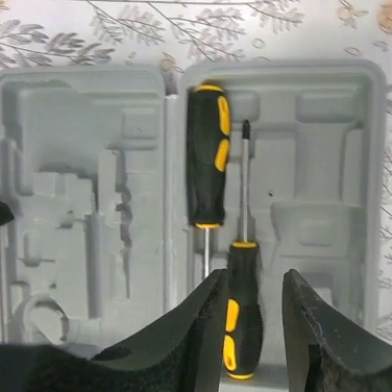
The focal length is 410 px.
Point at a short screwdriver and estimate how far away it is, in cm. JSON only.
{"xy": [241, 324], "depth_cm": 24.5}
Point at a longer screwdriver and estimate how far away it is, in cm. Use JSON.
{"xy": [205, 151], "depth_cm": 24.0}
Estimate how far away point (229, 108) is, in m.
0.247
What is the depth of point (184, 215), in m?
0.249
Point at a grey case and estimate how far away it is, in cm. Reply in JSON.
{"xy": [331, 172], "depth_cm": 24.7}
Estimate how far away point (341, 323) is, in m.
0.094
